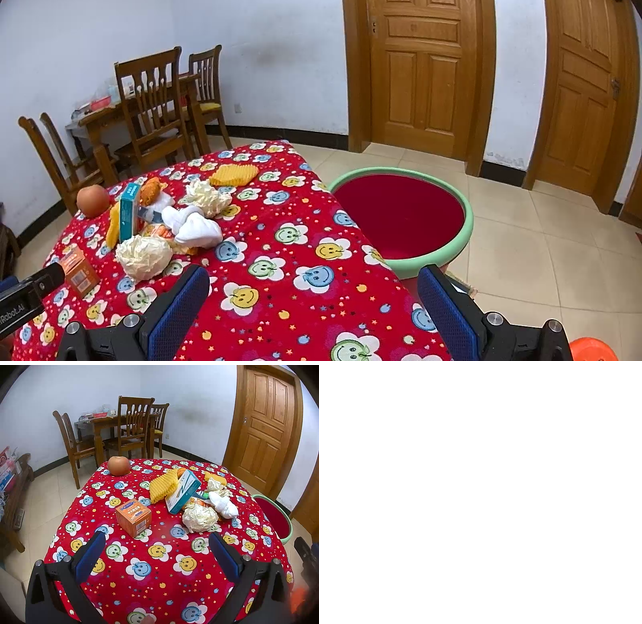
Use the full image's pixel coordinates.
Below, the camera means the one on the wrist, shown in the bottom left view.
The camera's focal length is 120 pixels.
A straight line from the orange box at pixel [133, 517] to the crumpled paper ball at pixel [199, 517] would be 11.1 cm long.
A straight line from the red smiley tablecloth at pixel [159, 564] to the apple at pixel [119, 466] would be 30.2 cm long.
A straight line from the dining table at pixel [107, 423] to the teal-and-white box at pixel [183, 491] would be 111.3 cm long.
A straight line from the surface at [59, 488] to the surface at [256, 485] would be 280.0 cm long.
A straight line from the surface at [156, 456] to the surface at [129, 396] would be 153.5 cm long.
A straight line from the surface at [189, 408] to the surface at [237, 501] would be 185.6 cm long.
